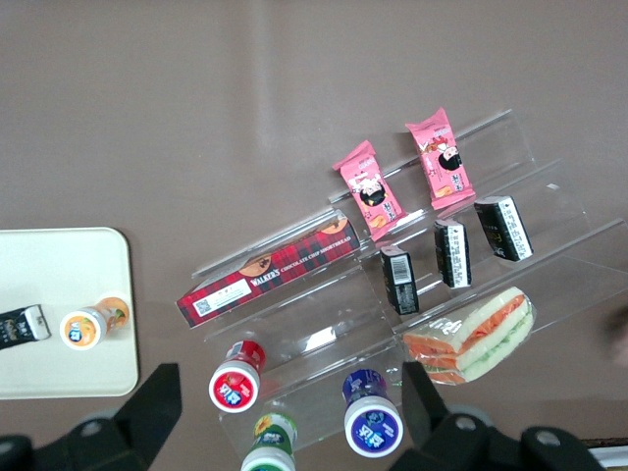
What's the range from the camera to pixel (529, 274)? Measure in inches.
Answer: Roughly 22.0 in from the viewpoint.
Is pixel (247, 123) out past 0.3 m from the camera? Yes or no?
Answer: yes
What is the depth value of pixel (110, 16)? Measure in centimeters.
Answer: The depth is 54.2 cm.
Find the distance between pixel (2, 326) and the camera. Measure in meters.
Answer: About 0.556 m.
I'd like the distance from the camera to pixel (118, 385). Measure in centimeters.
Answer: Close to 59.3 cm.
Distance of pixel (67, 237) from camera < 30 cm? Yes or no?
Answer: no
